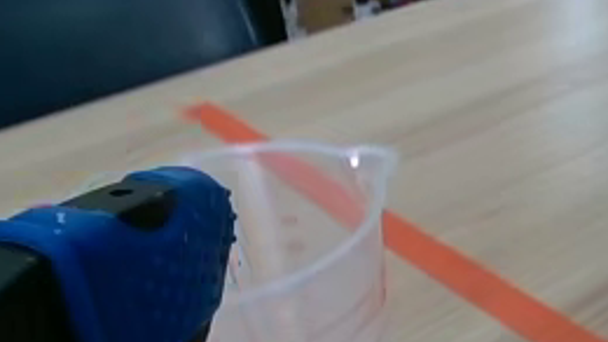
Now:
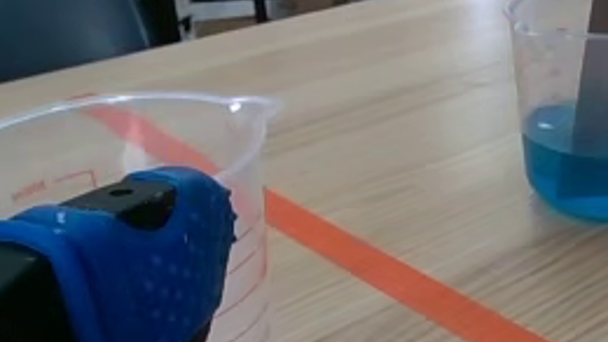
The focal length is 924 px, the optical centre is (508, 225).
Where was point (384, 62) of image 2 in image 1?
[488, 58]
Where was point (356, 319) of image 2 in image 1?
out of view
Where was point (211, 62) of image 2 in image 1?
[319, 62]
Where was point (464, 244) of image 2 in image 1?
[576, 266]
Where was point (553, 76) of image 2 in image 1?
out of view
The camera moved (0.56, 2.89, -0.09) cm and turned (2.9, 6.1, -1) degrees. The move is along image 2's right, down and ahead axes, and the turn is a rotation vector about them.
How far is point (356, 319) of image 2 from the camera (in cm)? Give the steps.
Match in image 1: out of view, so can't triangulate
Depth ≈ 33.4 cm
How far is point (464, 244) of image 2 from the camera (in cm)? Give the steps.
Match in image 1: (576, 266)
Lens distortion: small
Corrected for the turn = (576, 266) rotated by (-2.9, -6.1, 1) degrees = (476, 313)
Parallax in y = 313 − 244 = 69 px
Pixels from centre = 313 − 225 = 88 px
Depth = (focal length × move down − pixels from centre × move ahead) ÷ parallax = (924 × 2.89 − 88 × (-0.09)) ÷ 69 = (2670.36 − (-7.92)) ÷ 69 = 2678.28 ÷ 69 = 38.8 cm
